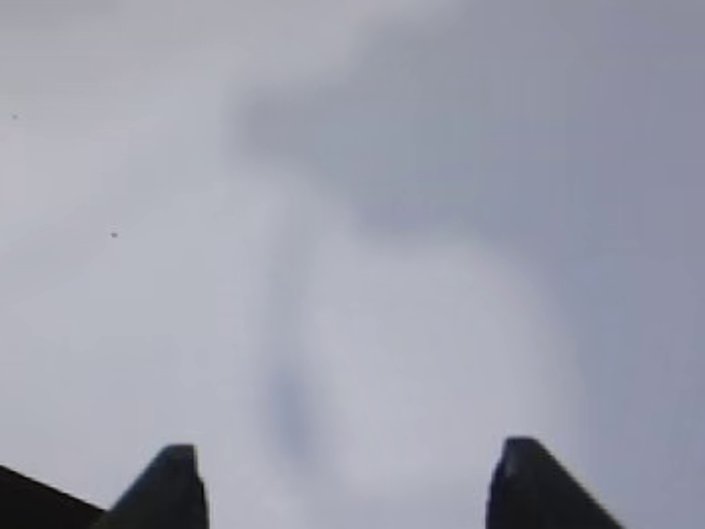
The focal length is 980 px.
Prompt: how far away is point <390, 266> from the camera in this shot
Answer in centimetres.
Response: 29.8

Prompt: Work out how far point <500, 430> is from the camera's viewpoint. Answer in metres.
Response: 0.297

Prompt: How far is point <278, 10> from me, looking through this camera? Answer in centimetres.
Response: 29.7

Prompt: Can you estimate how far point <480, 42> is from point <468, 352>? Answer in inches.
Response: 3.7

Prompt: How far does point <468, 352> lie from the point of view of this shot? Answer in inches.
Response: 11.7

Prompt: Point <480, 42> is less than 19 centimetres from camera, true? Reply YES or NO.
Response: NO.

